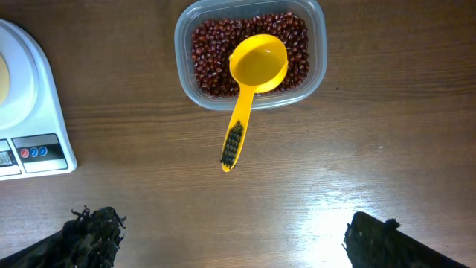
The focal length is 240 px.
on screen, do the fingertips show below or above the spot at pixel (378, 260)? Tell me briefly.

The fingertips appear above the spot at pixel (378, 260) in the picture.

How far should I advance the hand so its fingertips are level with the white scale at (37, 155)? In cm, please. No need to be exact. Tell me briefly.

23 centimetres along the approach axis.

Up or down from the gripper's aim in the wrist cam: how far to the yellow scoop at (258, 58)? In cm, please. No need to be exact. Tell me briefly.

Should be 3 centimetres up.

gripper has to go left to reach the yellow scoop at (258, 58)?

no

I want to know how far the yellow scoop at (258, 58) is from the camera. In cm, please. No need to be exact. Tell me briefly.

It's about 28 centimetres away.

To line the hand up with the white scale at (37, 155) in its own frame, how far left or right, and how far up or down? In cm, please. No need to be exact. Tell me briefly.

You'd move 29 centimetres left and 10 centimetres down.

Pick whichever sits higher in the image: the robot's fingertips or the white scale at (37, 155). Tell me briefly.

In the image, the white scale at (37, 155) appears higher than the robot's fingertips.

